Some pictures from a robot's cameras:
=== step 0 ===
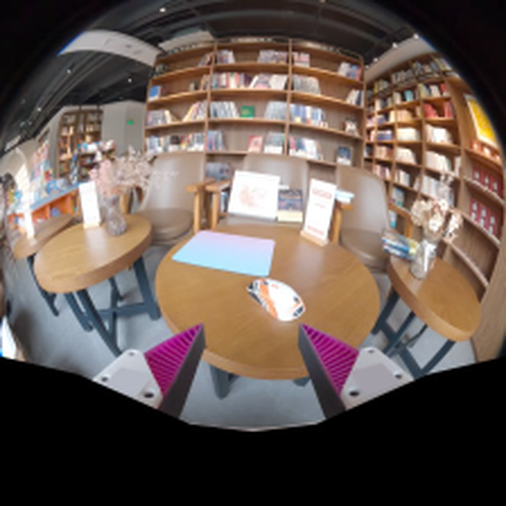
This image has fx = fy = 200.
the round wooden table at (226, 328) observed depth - 33.4cm
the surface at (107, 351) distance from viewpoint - 68.8cm
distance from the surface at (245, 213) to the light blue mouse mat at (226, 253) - 64.4cm
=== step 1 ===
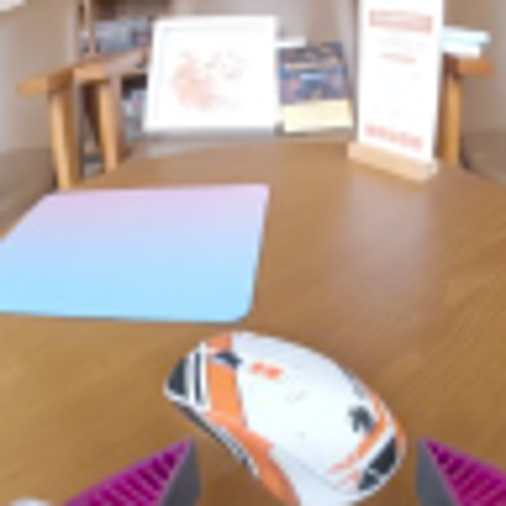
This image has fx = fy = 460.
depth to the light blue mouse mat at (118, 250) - 38.5cm
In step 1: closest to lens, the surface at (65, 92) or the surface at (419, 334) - The surface at (419, 334)
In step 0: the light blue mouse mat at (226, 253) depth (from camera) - 55.9cm
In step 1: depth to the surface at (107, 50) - 181.5cm
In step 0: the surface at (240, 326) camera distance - 34.2cm
